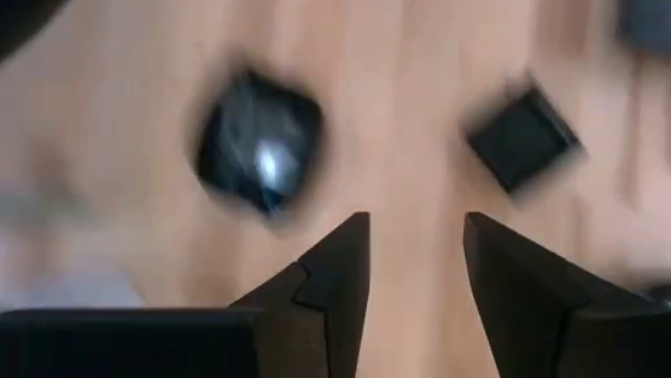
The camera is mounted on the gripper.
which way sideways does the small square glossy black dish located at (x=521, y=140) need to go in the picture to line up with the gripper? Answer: left
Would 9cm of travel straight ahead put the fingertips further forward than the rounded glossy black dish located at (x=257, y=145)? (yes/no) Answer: no
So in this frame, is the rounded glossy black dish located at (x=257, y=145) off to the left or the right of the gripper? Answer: left
